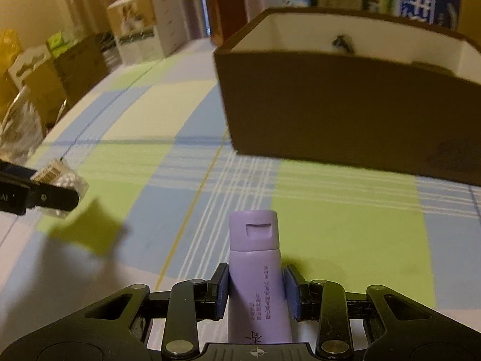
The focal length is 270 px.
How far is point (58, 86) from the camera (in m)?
0.847
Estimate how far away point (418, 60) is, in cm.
33.3
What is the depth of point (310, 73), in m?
0.197
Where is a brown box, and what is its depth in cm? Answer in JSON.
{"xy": [67, 77], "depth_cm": 87.2}
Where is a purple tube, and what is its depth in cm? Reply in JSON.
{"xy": [258, 312], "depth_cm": 11.8}
